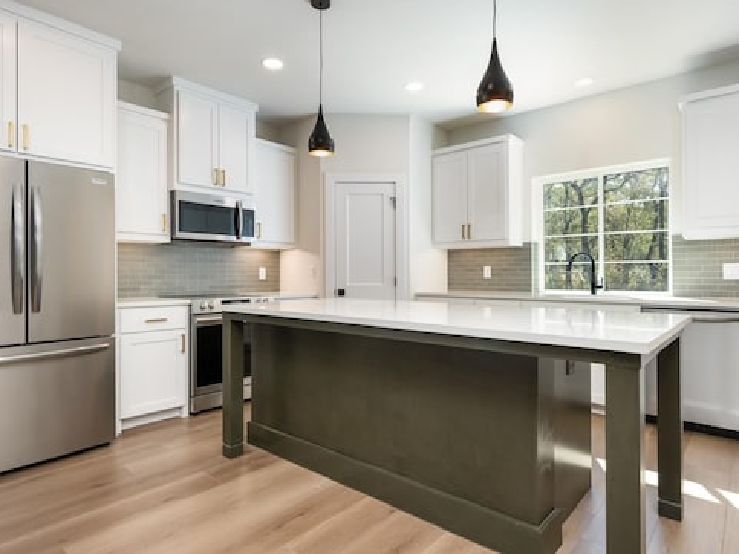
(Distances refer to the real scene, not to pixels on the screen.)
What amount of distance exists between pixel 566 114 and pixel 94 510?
450 centimetres

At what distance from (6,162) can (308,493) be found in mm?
2443

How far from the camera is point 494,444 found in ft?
6.10

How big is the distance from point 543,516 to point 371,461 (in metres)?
0.87

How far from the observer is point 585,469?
2.23 metres

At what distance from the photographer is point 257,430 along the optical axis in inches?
117

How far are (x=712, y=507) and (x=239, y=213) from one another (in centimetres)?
387

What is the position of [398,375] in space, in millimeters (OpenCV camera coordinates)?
(142, 468, 2210)

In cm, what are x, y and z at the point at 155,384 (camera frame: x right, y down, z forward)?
(-157, 79, 353)

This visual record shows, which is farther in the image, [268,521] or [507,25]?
[507,25]

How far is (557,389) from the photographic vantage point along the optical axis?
6.18 ft

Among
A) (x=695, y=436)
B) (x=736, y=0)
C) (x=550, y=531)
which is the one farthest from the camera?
(x=695, y=436)

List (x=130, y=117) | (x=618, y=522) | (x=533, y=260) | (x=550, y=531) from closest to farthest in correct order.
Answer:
(x=618, y=522), (x=550, y=531), (x=130, y=117), (x=533, y=260)

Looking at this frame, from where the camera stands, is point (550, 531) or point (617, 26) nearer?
point (550, 531)

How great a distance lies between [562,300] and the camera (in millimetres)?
3724

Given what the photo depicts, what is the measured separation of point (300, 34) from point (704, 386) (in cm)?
361

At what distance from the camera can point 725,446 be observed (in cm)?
286

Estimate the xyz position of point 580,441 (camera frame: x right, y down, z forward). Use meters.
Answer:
(1.00, 0.78, 2.16)

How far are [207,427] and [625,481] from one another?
9.56 feet

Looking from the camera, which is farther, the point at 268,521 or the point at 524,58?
the point at 524,58

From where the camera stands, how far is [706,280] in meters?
3.46

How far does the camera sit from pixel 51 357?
2.85 meters

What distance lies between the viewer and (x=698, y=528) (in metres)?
1.95
